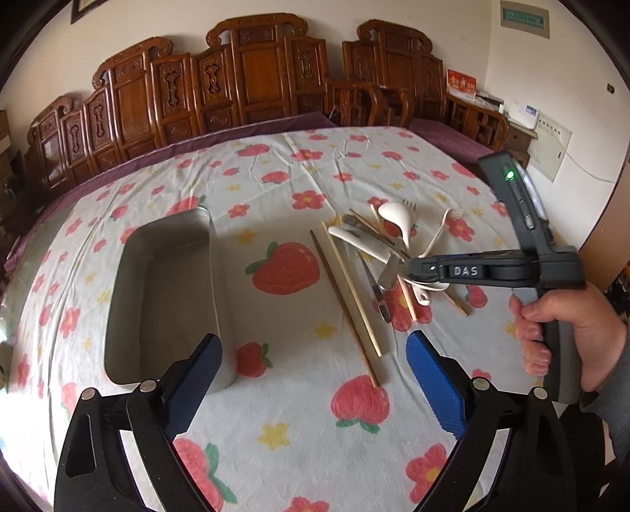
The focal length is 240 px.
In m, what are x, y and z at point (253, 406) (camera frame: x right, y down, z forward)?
(-0.051, 0.116, 0.175)

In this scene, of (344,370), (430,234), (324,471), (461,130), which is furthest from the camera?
(461,130)

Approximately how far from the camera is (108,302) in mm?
235

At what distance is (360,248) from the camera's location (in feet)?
0.900

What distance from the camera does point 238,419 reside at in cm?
16.6

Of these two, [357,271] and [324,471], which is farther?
[357,271]

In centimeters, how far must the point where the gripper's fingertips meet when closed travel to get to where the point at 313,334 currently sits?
9.4

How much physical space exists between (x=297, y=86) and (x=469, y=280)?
4.096 ft

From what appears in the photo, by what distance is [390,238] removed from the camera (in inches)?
11.97

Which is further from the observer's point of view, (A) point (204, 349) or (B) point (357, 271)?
(B) point (357, 271)

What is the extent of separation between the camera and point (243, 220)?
1.087 feet

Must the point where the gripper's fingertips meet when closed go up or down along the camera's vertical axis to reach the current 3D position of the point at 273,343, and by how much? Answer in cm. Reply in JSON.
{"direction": "down", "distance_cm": 3.5}

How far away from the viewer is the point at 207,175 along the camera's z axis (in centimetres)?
43.2

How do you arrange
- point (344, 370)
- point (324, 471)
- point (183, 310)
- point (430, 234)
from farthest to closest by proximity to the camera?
point (430, 234), point (183, 310), point (344, 370), point (324, 471)

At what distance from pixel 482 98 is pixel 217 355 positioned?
6.511 feet

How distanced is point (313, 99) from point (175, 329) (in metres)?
1.243

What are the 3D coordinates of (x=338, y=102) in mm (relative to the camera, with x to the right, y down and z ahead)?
(109, -764, 923)

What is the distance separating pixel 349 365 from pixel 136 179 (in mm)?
639

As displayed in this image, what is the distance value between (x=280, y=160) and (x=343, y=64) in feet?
3.373

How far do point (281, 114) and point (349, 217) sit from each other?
3.367 ft

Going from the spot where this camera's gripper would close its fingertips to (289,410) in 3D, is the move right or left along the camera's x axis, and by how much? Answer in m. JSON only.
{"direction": "left", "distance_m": 0.020}

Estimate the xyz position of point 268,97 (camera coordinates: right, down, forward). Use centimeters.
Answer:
(-22.9, -84.9, 97.3)

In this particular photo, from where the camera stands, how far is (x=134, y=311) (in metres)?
0.213

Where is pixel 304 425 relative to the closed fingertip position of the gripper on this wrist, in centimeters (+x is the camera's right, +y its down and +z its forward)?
(-0.8, 9.2, 3.5)

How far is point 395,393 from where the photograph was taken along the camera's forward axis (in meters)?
0.181

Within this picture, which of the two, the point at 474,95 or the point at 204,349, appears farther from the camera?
the point at 474,95

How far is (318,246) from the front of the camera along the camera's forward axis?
29.2cm
